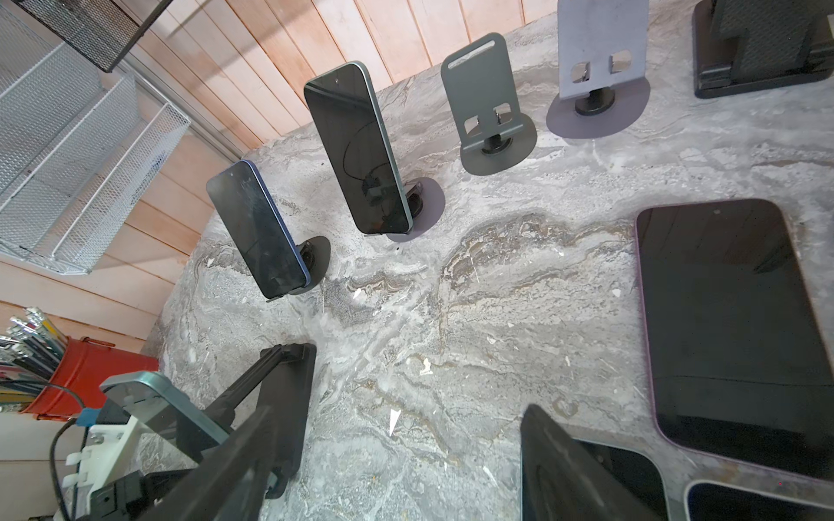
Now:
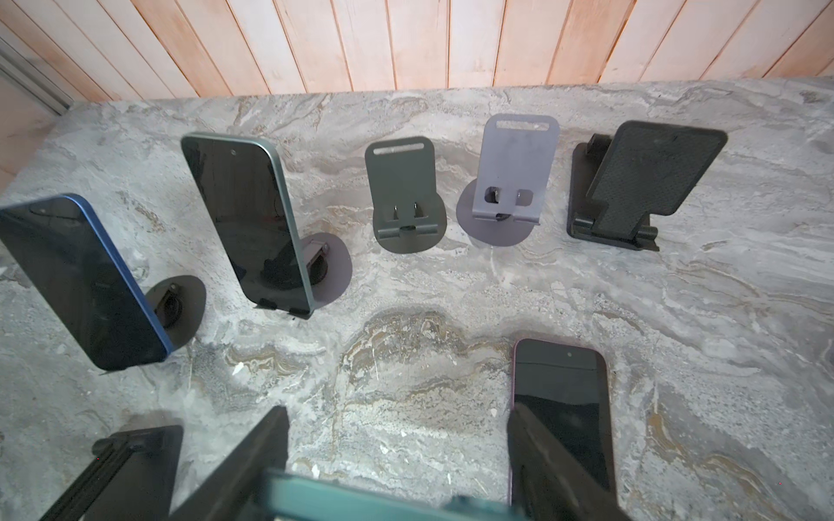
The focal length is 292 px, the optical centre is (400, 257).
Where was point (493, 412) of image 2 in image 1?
[615, 292]
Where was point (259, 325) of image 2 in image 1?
[371, 259]
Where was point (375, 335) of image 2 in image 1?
[473, 246]
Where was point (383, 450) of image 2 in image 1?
[490, 340]
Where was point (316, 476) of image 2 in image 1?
[427, 367]
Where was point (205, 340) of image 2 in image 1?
[332, 277]
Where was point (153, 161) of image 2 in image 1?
[290, 170]
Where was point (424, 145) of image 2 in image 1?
[494, 42]
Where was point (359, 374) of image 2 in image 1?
[459, 280]
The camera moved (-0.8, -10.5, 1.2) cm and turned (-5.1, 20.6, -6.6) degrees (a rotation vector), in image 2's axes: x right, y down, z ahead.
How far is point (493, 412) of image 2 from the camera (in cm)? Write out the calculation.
Match in image 1: (615, 292)
Lens distortion: small, but non-square pixels can throw off triangulation
Estimated depth ≈ 24.4 cm
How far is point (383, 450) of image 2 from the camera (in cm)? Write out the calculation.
Match in image 1: (490, 340)
Lens distortion: small, but non-square pixels can throw off triangulation
Estimated depth ≈ 24.3 cm
